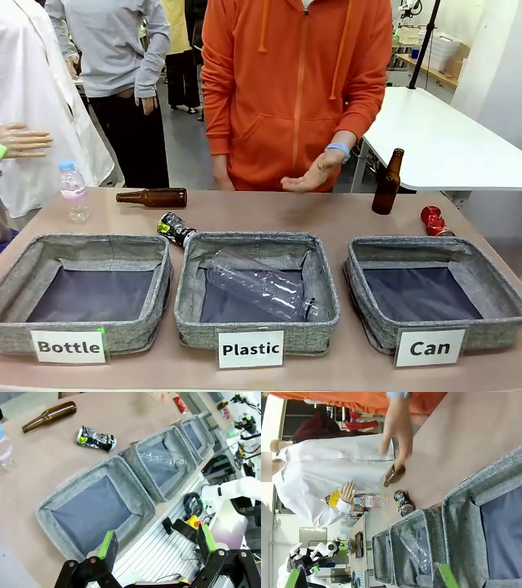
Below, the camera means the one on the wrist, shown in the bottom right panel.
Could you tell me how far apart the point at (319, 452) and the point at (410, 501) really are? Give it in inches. 24.4 in
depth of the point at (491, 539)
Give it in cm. 45.4 cm
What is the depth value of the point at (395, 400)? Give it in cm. 52.2 cm
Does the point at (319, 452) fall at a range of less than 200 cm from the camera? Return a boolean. True
